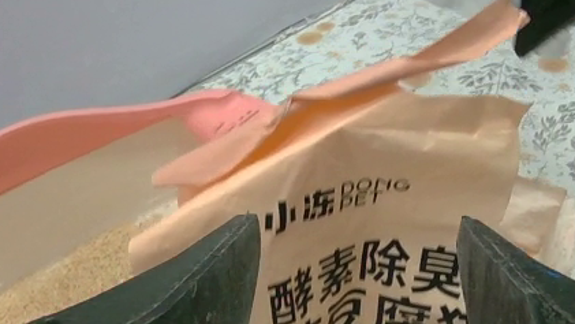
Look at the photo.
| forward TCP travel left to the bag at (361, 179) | 5.8cm |
